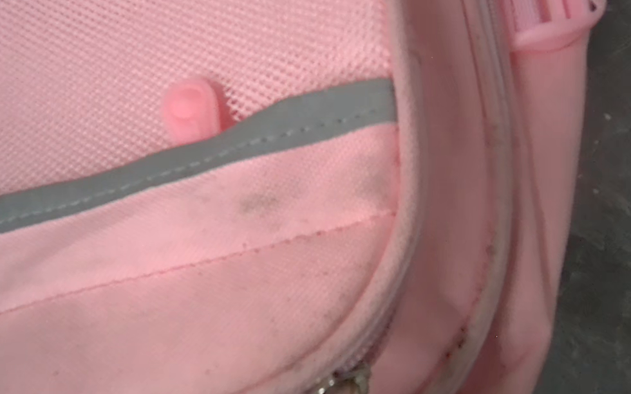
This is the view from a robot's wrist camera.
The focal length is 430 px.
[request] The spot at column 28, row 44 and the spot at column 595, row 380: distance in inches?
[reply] 9.6 inches
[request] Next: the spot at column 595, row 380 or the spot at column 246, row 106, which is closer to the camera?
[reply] the spot at column 246, row 106
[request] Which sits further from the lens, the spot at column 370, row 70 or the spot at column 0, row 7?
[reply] the spot at column 0, row 7
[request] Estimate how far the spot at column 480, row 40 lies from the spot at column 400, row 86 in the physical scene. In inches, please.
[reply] 1.9 inches
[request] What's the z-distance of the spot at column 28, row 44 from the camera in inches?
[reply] 5.0 inches
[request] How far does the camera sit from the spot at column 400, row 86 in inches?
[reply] 3.6 inches
